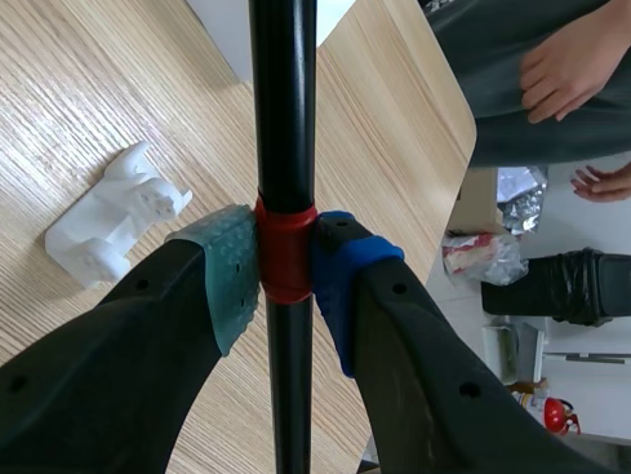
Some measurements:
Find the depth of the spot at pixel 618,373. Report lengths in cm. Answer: Roughly 203.4 centimeters
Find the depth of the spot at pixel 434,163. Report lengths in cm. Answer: Roughly 60.1 centimeters
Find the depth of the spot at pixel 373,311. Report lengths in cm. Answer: Roughly 8.8 centimeters
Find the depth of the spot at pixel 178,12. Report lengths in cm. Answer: Roughly 34.7 centimeters
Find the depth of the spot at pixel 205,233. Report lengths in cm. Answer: Roughly 10.6 centimeters
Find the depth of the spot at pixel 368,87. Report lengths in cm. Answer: Roughly 51.1 centimeters
